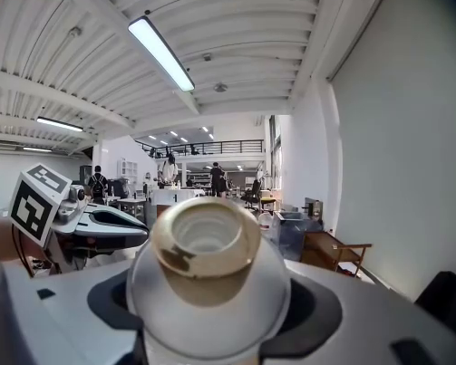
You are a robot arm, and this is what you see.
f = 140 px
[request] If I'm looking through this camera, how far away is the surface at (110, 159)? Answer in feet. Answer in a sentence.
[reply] The surface at (110, 159) appears at a camera distance of 13 feet.
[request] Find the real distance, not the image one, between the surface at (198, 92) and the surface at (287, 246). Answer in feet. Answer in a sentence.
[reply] Measured point to point, the surface at (198, 92) and the surface at (287, 246) are 10 feet apart.
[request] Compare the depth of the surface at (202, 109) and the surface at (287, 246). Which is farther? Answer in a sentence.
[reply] Depth comparison of the surface at (202, 109) and the surface at (287, 246): the farther is the surface at (202, 109).
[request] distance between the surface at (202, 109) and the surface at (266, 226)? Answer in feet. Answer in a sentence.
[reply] In the real scene, the surface at (202, 109) and the surface at (266, 226) are separated by 9 feet, point to point.
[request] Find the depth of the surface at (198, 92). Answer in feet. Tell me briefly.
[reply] The surface at (198, 92) sits 8 feet from the camera.
